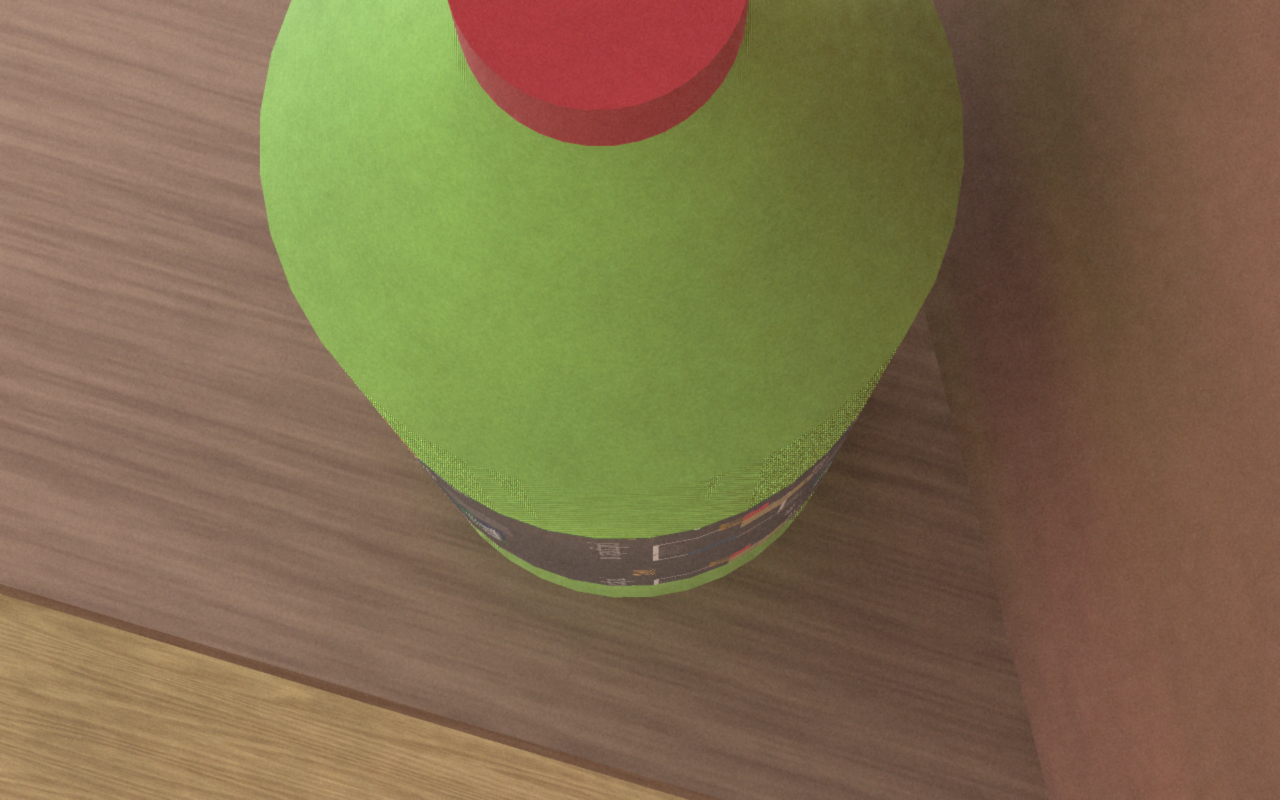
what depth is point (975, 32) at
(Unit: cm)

43.7

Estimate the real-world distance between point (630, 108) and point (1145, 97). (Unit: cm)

9.2

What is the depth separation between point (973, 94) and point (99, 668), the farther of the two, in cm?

80.2

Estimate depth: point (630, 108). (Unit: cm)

26.5

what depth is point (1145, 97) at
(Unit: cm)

33.2

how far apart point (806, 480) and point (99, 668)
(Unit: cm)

86.5

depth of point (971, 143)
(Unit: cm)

46.6

